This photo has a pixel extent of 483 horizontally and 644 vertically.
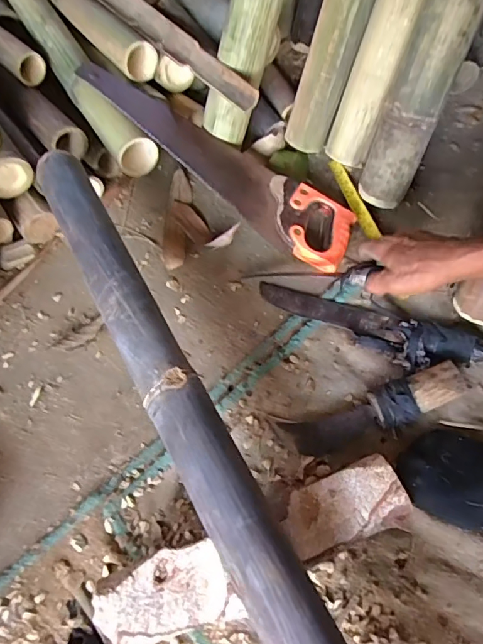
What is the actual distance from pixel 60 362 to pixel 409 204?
57.4cm

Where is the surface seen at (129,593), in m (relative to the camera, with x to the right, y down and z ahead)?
(-0.109, 0.265, 0.466)

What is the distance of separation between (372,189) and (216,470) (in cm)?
47.7

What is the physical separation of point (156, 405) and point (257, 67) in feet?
1.68

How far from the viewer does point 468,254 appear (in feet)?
1.54

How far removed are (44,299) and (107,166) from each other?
25.1 cm

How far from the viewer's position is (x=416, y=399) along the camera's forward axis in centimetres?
55.9

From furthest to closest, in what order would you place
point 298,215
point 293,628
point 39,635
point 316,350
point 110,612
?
point 298,215
point 316,350
point 39,635
point 110,612
point 293,628

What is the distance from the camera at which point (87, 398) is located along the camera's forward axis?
0.64 m

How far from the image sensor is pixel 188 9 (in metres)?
0.82

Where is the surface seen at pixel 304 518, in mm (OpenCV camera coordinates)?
(67, 207, 499)

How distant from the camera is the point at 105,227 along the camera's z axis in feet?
1.99

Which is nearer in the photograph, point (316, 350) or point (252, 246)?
point (316, 350)

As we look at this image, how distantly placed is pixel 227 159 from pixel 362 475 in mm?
491

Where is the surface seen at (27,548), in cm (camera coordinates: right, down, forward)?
(-24.7, 26.1, 55.3)

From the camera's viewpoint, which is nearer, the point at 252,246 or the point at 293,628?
the point at 293,628

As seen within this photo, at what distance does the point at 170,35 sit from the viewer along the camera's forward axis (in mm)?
750

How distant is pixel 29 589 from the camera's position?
53.1cm

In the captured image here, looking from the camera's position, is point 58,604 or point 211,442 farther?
point 58,604

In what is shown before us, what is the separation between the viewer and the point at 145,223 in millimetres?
781

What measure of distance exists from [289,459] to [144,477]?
177mm

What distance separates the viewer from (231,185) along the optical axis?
70.7 centimetres

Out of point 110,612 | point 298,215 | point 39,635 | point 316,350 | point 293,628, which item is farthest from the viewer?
point 298,215
